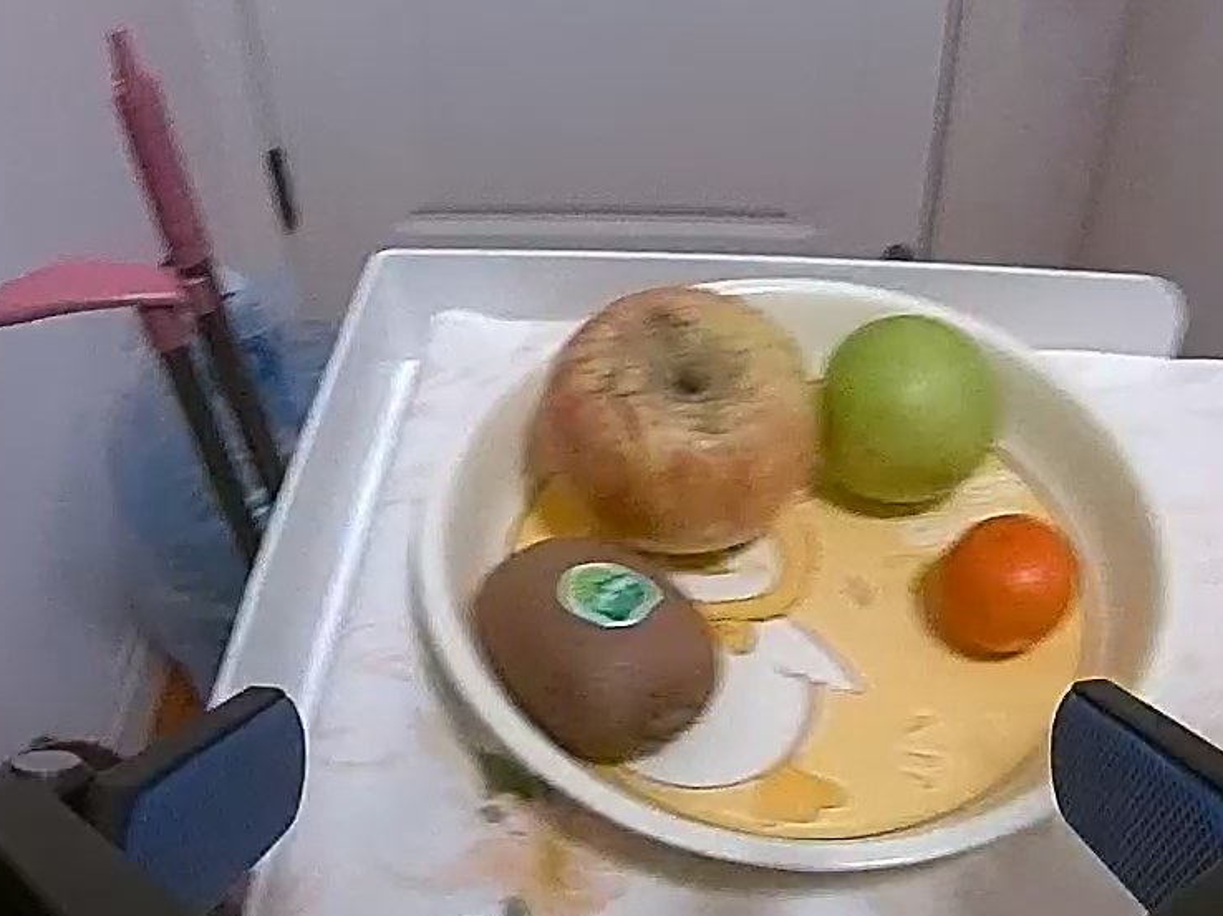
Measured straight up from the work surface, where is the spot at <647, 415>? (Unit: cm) About 5.4 centimetres.
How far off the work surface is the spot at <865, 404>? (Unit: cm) About 3.7 centimetres.
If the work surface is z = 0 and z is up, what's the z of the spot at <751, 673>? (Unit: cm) About 0.0 centimetres.
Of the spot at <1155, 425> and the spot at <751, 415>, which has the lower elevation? The spot at <1155, 425>.
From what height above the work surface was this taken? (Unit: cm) About 26.9 centimetres.
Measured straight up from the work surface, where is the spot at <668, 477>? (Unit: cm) About 4.5 centimetres.
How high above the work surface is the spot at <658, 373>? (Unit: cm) About 5.7 centimetres.
